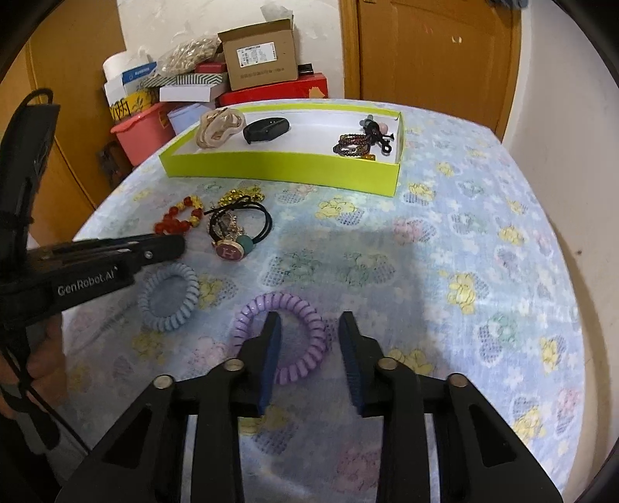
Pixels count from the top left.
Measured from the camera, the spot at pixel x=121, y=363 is 4.6 in away.
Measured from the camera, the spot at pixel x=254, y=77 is 25.4 in away.
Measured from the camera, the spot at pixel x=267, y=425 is 3.8 in away.
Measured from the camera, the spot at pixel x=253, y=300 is 5.5 in away.
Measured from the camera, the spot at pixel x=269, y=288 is 5.8 in away.
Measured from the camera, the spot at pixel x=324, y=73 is 29.9 in away.
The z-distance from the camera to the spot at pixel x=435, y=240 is 6.2 in.
